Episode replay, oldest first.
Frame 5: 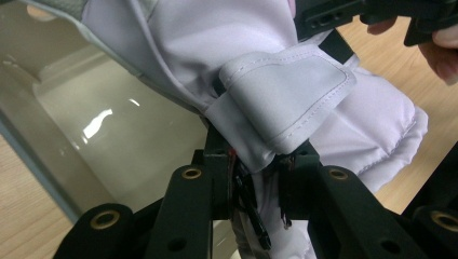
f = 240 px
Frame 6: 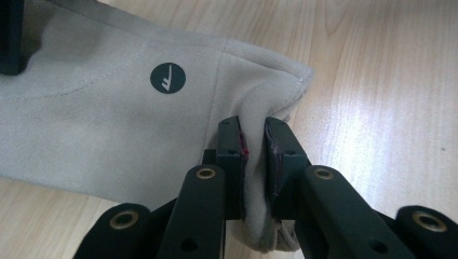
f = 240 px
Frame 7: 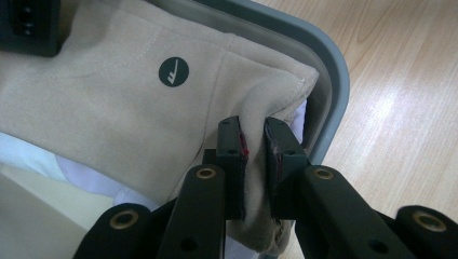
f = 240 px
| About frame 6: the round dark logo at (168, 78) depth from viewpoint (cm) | 13.4 |
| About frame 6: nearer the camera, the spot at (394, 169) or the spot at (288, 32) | spot at (394, 169) |
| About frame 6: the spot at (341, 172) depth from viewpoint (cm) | 14.5 |
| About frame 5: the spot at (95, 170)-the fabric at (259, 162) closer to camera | fabric at (259, 162) |
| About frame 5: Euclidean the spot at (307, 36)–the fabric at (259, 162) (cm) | 5.8 |
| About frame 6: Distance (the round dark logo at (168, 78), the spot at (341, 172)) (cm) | 12.0 |
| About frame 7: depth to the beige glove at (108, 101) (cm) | 12.7 |
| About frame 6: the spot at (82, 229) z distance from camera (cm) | 15.1 |
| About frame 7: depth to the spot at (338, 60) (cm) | 11.5 |
